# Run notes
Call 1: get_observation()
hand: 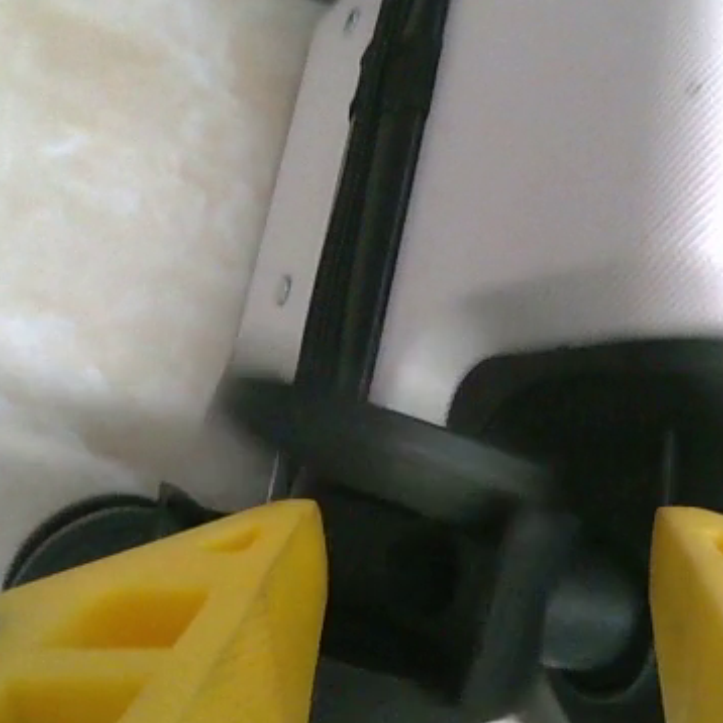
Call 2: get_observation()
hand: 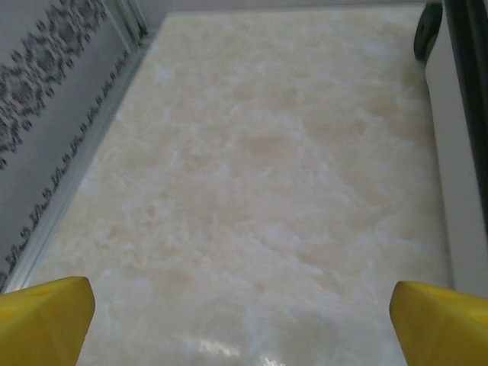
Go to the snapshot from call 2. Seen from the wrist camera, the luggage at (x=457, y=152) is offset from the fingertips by 0.173 m to the right.
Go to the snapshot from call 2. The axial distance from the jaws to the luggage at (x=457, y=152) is 0.157 m.
